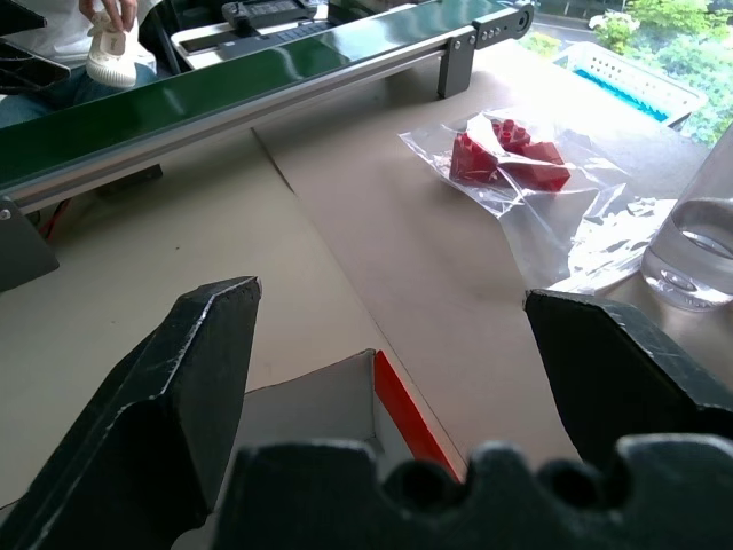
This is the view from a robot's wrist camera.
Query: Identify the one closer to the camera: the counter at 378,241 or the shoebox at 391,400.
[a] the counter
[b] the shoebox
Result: [b]
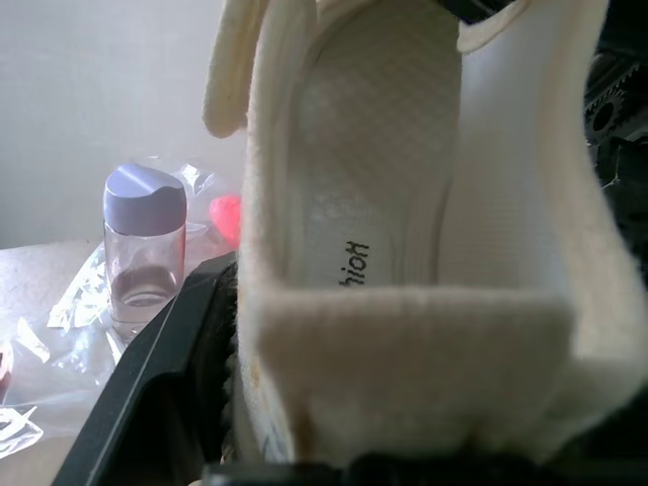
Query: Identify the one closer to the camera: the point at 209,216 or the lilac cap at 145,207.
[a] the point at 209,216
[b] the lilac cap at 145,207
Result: [b]
